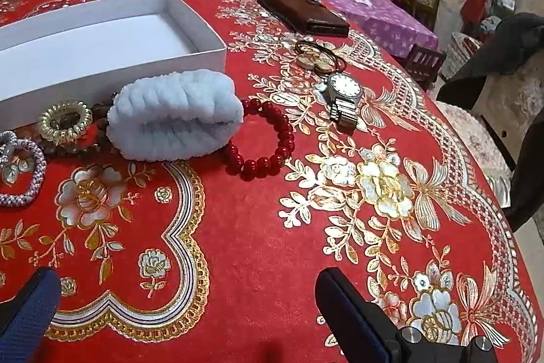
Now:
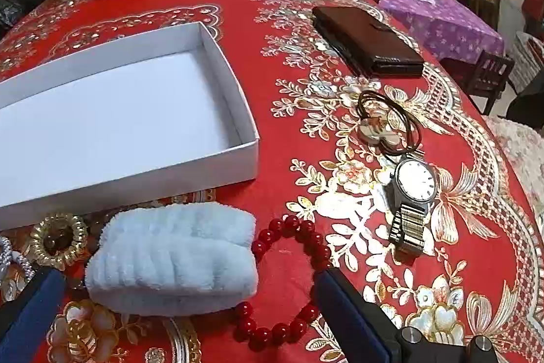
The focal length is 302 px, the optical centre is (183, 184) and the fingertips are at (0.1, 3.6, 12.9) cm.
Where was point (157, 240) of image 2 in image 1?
[170, 83]
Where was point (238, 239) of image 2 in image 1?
[227, 84]
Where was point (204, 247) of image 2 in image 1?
[205, 85]
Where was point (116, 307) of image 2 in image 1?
[129, 150]
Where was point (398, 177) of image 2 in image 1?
[330, 82]
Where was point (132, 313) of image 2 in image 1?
[141, 158]
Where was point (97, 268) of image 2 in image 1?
[122, 103]
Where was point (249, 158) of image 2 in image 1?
[219, 60]
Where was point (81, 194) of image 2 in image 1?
[88, 82]
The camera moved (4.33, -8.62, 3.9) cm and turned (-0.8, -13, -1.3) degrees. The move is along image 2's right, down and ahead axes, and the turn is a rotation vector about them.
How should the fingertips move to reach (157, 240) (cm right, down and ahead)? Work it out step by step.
Match in image 1: (170, 83)
Lens distortion: small
Without the rotation = (170, 83) rotated by (0.8, 13, 1.3) degrees = (242, 77)
Parallax in y = 77 - 240 = -163 px
Pixels from centre = 77 - 184 = -107 px
Depth = (focal length · move down - pixels from centre · move ahead) / parallax = (302 · (-8.62) - (-107) · 3.9) / (-163) = (-2603.24 - (-417.3)) / (-163) = -2185.94 / (-163) = 13.4 cm
Right of the camera = (x - centre x) · depth / focal length = (157 - 183) · 13.4 / 302 = -1.2 cm
Down from the camera = (y - centre y) · depth / focal length = (240 - 184) · 13.4 / 302 = 2.5 cm
From the fingertips = (right, down, depth) - fingertips = (-1.2, 2.5, 13.4) - (0.1, 3.6, 12.9) = (-1.3, -1.1, 0.5) cm
Would closing now pinch that exact spot? maybe
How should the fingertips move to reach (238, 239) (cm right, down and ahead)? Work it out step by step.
Match in image 1: (227, 84)
Lens distortion: small
Without the rotation = (227, 84) rotated by (0.8, 13, 1.3) degrees = (304, 75)
Parallax in y = 75 - 239 = -164 px
Pixels from centre = 75 - 184 = -109 px
Depth = (focal length · move down - pixels from centre · move ahead) / parallax = (302 · (-8.62) - (-109) · 3.9) / (-164) = (-2603.24 - (-425.1)) / (-164) = -2178.14 / (-164) = 13.3 cm
Right of the camera = (x - centre x) · depth / focal length = (238 - 183) · 13.3 / 302 = 2.4 cm
Down from the camera = (y - centre y) · depth / focal length = (239 - 184) · 13.3 / 302 = 2.4 cm
From the fingertips = (right, down, depth) - fingertips = (2.4, 2.4, 13.3) - (0.1, 3.6, 12.9) = (2.3, -1.2, 0.4) cm
Would closing now pinch that exact spot? maybe
